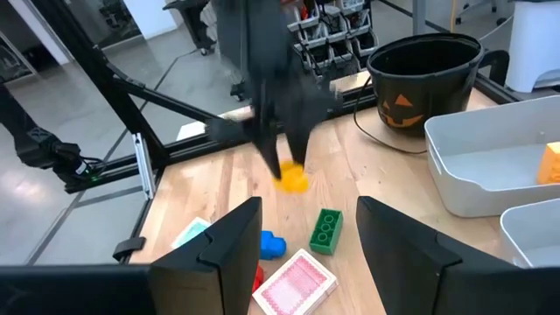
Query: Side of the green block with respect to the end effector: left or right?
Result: right
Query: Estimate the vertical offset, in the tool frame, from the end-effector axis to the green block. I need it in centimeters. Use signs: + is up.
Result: -18.7
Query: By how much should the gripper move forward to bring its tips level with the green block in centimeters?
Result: 23.0
